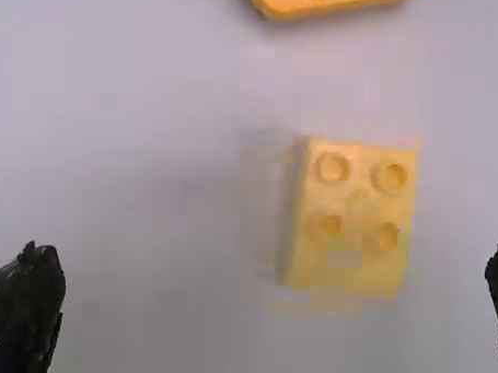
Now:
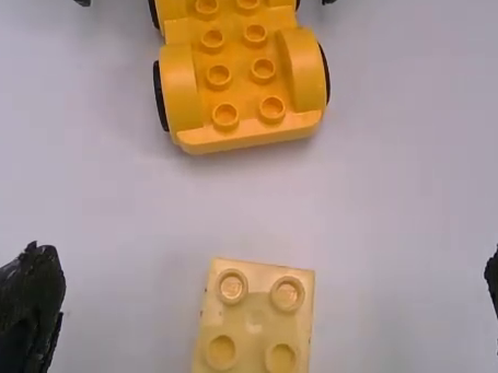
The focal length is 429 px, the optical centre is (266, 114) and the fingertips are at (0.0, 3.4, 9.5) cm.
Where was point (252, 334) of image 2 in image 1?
[356, 214]
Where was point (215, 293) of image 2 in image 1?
[315, 175]
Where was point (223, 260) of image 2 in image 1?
[323, 143]
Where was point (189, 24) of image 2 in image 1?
out of view
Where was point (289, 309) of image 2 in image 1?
[393, 190]
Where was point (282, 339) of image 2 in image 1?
[386, 219]
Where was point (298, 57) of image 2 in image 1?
out of view
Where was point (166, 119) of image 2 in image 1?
out of view
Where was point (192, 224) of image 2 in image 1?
[275, 98]
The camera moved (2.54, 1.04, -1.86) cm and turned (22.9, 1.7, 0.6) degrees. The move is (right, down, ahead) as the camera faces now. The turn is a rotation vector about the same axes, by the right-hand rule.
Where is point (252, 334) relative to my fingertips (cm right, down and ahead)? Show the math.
In image 1: (356, 214)
Lens distortion: small
Corrected for the turn = (356, 214) rotated by (-22.9, -1.7, -0.6) degrees = (362, 423)
Shift in x = 362 - 252 = 110 px
Pixels from centre = 362 - 266 = 96 px
Depth = (focal length × move right - pixels from centre × move ahead) / shift = (429 × 2.54 - 96 × (-1.86)) / 110 = (1089.66 - (-178.56)) / 110 = 1268.22 / 110 = 11.5 cm
Right of the camera = (x - centre x) × depth / focal length = (252 - 266) × 11.5 / 429 = -0.4 cm
Down from the camera = (y - centre y) × depth / focal length = (334 - 114) × 11.5 / 429 = 5.9 cm
From the fingertips = (right, down, depth) - fingertips = (-0.4, 5.9, 11.5) - (0.0, 3.4, 9.5) = (-0.4, 2.5, 2.0) cm
Between the fingers? no
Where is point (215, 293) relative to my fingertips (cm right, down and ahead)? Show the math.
In image 1: (315, 175)
Lens distortion: small
Corrected for the turn = (315, 175) rotated by (-22.9, -1.7, -0.6) degrees = (310, 371)
Shift in x = 310 - 215 = 95 px
Pixels from centre = 310 - 266 = 44 px
Depth = (focal length × move right - pixels from centre × move ahead) / shift = (429 × 2.54 - 44 × (-1.86)) / 95 = (1089.66 - (-81.84)) / 95 = 1171.5 / 95 = 12.3 cm
Right of the camera = (x - centre x) × depth / focal length = (215 - 266) × 12.3 / 429 = -1.5 cm
Down from the camera = (y - centre y) × depth / focal length = (293 - 114) × 12.3 / 429 = 5.1 cm
From the fingertips = (right, down, depth) - fingertips = (-1.5, 5.1, 12.3) - (0.0, 3.4, 9.5) = (-1.5, 1.7, 2.8) cm
Between the fingers? no
